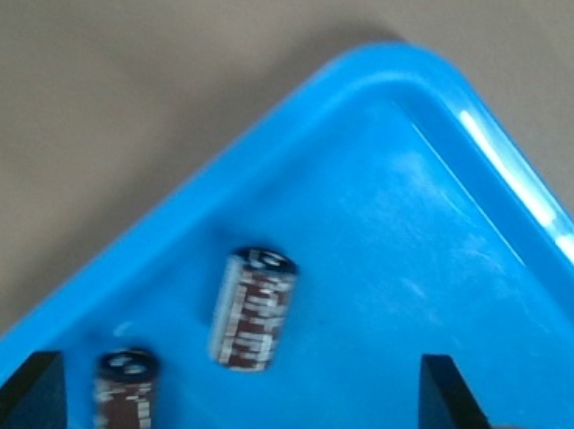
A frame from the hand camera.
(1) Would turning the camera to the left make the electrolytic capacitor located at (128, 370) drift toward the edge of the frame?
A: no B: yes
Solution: A
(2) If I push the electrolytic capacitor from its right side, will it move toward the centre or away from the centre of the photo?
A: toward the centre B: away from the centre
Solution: B
